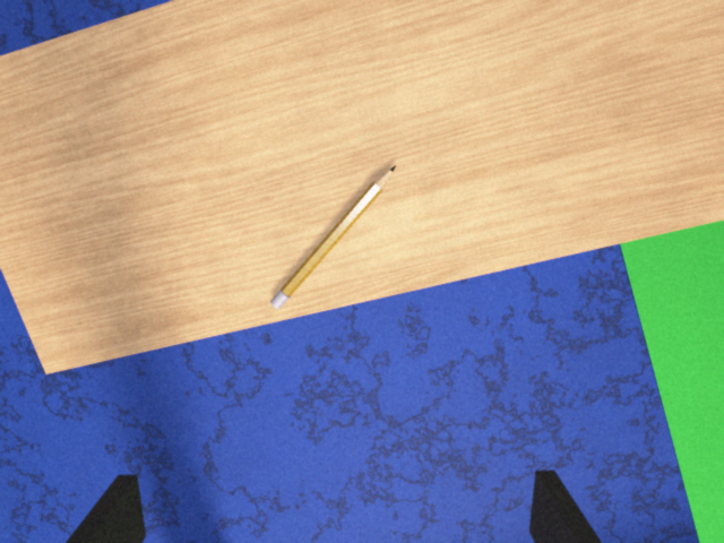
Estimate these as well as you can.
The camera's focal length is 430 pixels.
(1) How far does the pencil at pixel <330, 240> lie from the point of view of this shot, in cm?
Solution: Around 33.1 cm.
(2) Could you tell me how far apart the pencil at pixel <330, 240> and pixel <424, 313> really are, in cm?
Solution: Around 9.7 cm.
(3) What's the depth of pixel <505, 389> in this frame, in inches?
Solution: Around 14.2 in.
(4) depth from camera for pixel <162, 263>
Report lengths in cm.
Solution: Around 35.3 cm.
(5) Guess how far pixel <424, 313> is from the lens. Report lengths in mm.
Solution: Around 350 mm.
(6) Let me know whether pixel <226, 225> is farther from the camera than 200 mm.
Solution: Yes.
